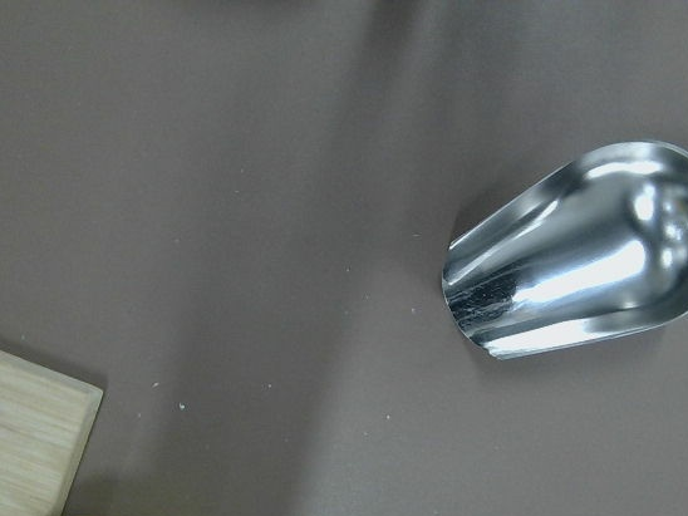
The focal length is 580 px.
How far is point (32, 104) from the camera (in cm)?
32.9
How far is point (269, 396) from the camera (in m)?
0.33
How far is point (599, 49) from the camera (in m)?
0.33
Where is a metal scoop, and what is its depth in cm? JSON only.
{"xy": [591, 250], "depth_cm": 31.4}
